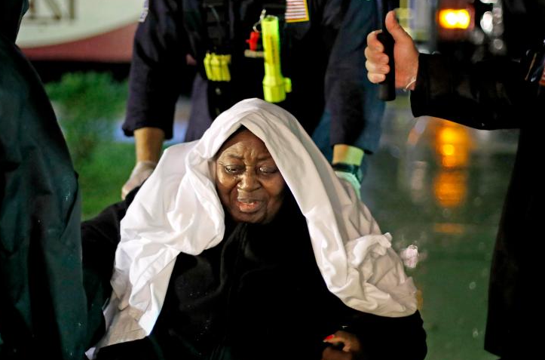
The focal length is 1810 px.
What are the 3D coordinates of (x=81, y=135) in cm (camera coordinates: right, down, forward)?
(-157, -37, 1483)

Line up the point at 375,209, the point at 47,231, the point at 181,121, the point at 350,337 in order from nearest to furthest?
the point at 47,231, the point at 350,337, the point at 375,209, the point at 181,121

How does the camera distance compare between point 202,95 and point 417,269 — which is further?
point 417,269

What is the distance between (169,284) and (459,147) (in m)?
12.7

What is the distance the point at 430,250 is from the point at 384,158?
17.3 ft

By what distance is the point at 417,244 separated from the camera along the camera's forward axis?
39.6ft

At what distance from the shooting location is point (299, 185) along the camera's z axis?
18.9ft

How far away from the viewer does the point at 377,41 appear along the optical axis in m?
5.28

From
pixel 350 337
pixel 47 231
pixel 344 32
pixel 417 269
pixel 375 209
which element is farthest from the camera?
pixel 375 209

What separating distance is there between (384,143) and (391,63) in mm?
13279

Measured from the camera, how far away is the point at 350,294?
18.1 ft

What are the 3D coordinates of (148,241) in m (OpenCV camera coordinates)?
(-0.40, 0.20, 5.83)

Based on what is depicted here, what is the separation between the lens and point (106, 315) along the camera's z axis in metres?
5.91

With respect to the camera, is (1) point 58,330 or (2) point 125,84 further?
(2) point 125,84

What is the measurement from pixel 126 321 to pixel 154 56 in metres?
2.25

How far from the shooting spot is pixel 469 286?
1059cm

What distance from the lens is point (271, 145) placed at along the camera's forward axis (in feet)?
19.1

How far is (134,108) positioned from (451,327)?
2512mm

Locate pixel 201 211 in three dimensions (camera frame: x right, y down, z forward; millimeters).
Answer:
(-231, 103, 5883)

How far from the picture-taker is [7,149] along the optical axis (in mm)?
4074

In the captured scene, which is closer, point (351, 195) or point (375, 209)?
point (351, 195)

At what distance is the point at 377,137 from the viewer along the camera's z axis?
24.4ft

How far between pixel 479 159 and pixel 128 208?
11284 mm
